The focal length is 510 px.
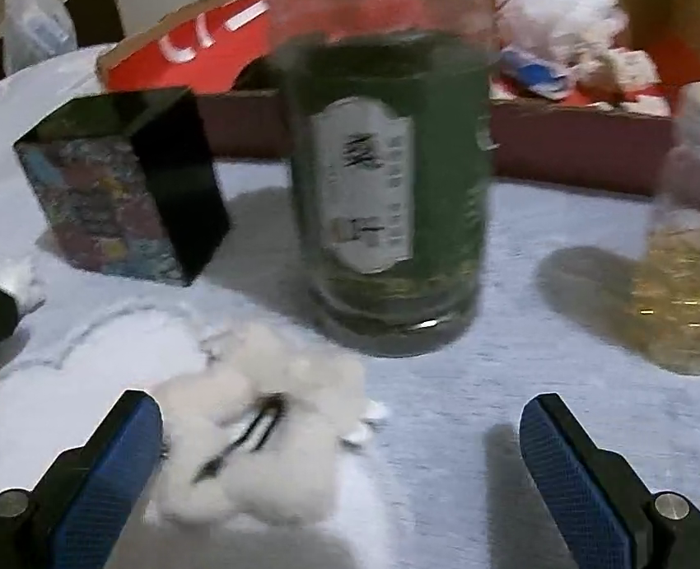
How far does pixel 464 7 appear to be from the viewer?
0.10m

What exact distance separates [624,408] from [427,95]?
9.9 centimetres

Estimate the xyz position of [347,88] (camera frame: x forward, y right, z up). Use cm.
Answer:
(10.2, 0.0, 4.2)

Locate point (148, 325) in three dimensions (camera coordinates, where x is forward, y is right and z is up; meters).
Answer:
(0.171, -0.072, -0.015)

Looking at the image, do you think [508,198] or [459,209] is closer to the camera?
[459,209]

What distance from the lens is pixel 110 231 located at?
17.9 cm

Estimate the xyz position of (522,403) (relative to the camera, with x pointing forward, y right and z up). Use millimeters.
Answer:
(133, 48, -33)

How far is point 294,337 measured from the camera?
6.34 inches

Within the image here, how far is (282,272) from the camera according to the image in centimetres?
18.5

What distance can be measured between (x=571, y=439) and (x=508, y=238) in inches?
4.29

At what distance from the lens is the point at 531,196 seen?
0.668ft

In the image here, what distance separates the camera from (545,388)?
135 mm

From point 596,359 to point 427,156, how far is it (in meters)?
0.08

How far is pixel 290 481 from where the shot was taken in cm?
10.9

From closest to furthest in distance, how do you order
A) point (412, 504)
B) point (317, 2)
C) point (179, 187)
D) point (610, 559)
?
point (610, 559)
point (317, 2)
point (412, 504)
point (179, 187)

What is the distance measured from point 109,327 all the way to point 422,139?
132mm

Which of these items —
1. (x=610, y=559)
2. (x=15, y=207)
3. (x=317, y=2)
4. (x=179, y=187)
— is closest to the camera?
(x=610, y=559)

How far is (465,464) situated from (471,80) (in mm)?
93

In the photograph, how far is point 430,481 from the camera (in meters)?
0.12

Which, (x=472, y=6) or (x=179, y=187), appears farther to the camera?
(x=179, y=187)

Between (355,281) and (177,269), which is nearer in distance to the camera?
(355,281)

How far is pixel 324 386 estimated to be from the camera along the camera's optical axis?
0.409 feet

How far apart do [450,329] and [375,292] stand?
0.092 ft
